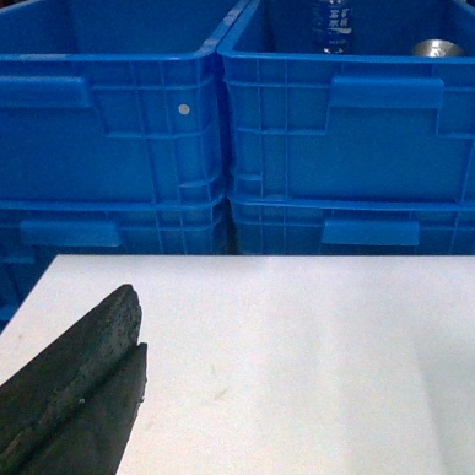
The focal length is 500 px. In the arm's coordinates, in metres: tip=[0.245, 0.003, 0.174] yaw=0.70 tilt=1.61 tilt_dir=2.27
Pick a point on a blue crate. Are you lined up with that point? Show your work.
Blue crate: pixel (379, 124)
Spot straight below the gripper: below the image
Offset right in the image ≈ 0.069 m
Offset up in the image ≈ 0.380 m
Image right, in the arm's axes = (cos(yaw), sin(yaw)) = (cos(0.70), sin(0.70)) = (0.765, 0.644)
Image up, in the arm's axes = (-sin(yaw), cos(yaw)) = (-0.644, 0.765)
Move = offset right · image right + offset up · image up = 0.069 · (0.765, 0.644) + 0.380 · (-0.644, 0.765) = (-0.192, 0.335) m
Target = tip + move = (0.245, 0.003) + (-0.192, 0.335) = (0.053, 0.338) m
Length of the move = √((-0.192)² + 0.335²) = 0.386 m
Lined up (within 0.02 m)? 0.386 ≥ 0.02, so no
